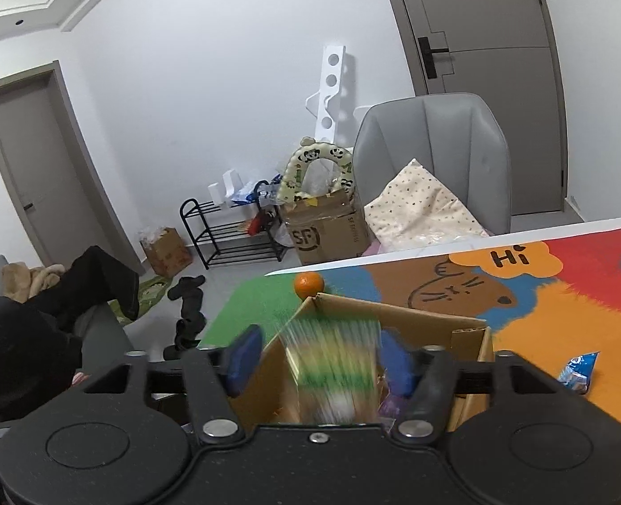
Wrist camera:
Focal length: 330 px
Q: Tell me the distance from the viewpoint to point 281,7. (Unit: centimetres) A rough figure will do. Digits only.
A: 149
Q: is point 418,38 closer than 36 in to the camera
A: no
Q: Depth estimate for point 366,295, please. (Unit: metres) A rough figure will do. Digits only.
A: 0.44
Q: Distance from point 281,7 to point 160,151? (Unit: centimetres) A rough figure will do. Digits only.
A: 130
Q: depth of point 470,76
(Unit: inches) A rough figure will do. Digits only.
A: 58
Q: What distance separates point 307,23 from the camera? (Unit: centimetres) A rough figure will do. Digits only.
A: 152
